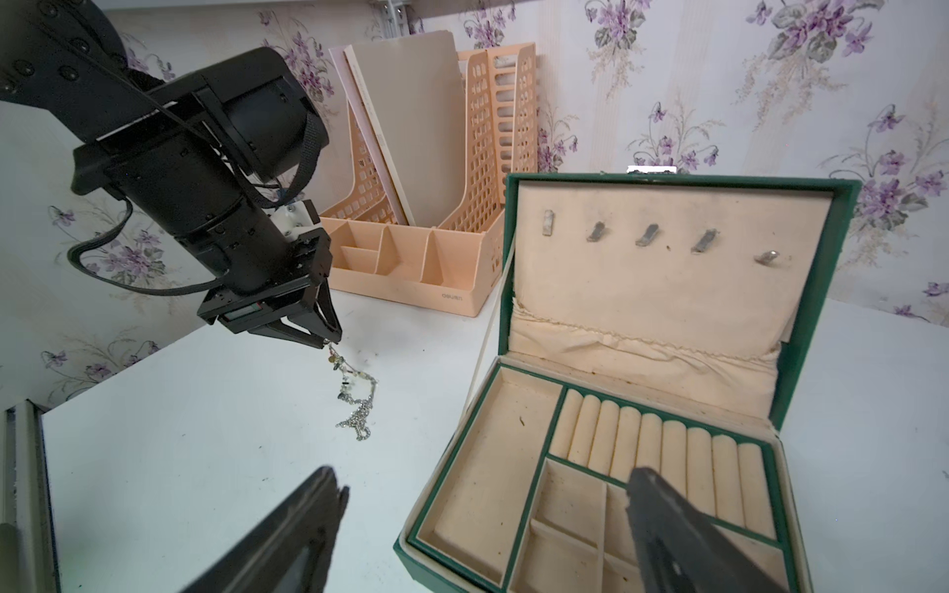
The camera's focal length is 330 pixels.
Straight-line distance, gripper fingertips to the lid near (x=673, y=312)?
245 millimeters
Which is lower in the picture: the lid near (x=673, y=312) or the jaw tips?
the jaw tips
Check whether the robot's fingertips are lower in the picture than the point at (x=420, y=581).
no
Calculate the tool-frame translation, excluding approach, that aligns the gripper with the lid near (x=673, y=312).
160 millimeters to the right / 47 millimeters down
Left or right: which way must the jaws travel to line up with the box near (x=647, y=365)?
right
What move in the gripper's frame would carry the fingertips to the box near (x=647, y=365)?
146 millimeters to the right / 93 millimeters down / 172 millimeters forward
